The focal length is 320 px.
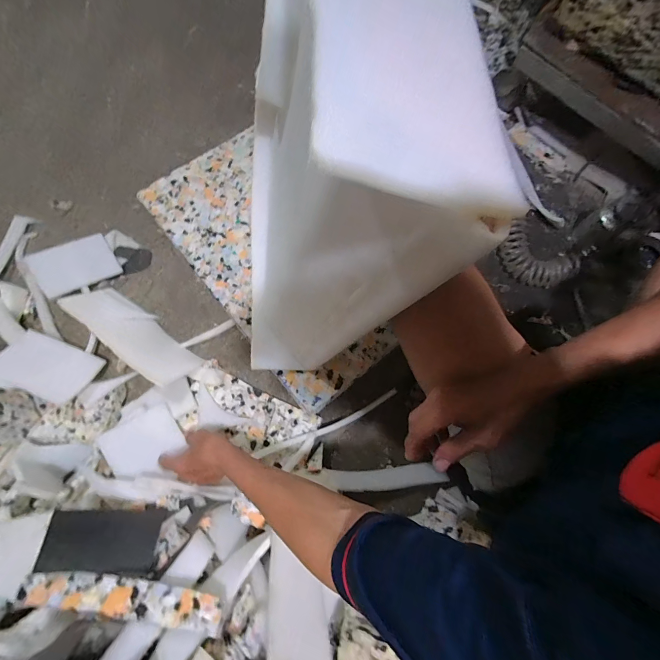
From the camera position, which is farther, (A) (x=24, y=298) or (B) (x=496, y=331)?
(A) (x=24, y=298)

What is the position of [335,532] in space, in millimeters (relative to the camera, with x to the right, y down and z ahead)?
(6, 199, 314)

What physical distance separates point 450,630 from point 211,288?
0.670m

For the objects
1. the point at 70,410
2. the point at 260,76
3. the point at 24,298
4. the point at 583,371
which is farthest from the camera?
the point at 24,298

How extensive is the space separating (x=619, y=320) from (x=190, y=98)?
114.1 cm

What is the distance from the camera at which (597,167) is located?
84.3cm

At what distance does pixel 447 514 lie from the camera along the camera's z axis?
0.531m

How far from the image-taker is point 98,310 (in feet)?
2.063

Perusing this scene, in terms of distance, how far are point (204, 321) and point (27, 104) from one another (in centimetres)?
80.5

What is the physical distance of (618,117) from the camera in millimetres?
702

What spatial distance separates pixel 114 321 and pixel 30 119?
0.690m

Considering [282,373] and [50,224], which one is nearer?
[282,373]

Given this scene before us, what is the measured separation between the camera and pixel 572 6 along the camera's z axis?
67.8 centimetres

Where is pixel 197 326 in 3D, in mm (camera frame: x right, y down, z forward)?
(-292, -7, 706)

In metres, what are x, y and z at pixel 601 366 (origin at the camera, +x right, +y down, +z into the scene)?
(0.267, 0.036, 0.315)

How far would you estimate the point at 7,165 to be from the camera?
82.7 cm

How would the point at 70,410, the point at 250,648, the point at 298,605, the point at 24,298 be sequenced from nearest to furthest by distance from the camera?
the point at 298,605 → the point at 250,648 → the point at 70,410 → the point at 24,298

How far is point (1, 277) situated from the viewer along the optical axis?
704 mm

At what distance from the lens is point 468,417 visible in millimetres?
314

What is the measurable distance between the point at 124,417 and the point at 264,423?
261mm

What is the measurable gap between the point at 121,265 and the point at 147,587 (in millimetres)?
623

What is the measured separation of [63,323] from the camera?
0.702 m

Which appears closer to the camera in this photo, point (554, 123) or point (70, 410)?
point (70, 410)
